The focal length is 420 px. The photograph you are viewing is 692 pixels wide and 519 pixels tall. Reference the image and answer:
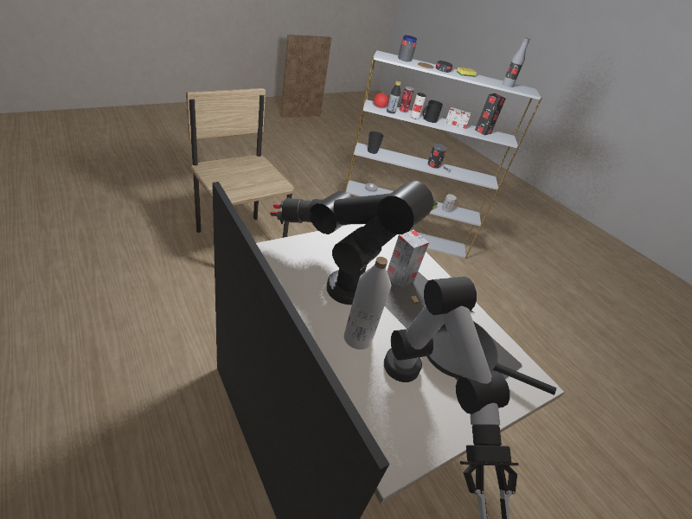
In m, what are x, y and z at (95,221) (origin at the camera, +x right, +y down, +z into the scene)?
(-1.481, -0.223, 2.503)

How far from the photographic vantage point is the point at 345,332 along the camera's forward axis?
4.106 feet

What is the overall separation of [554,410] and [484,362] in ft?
4.649

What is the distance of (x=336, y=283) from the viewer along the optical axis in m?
1.392

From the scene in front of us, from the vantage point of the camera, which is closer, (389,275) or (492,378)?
(492,378)

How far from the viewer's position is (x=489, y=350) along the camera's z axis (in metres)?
1.297

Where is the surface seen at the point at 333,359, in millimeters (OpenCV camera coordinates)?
(-36, 284, 1202)

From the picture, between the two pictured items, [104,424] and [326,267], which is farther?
[104,424]

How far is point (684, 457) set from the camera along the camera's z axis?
1995 millimetres

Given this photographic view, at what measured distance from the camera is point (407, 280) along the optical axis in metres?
1.472

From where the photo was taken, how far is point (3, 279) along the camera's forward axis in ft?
6.778

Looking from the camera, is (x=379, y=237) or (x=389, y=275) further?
(x=389, y=275)

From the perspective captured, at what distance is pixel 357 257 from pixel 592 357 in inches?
73.29

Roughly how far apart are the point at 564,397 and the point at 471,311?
109.2 centimetres

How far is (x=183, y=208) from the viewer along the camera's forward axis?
274.9cm

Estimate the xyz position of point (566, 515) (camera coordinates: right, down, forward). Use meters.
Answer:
(0.879, 1.020, 1.689)

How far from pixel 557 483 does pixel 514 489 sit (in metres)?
1.146

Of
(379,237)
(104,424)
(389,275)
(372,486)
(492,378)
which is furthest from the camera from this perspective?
(104,424)

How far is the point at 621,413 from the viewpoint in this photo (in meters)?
2.122

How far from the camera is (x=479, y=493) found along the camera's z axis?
34.28 inches

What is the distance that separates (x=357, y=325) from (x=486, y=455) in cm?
45.7

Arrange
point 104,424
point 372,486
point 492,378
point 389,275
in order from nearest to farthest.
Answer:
point 372,486
point 492,378
point 389,275
point 104,424

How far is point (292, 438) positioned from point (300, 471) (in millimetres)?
93
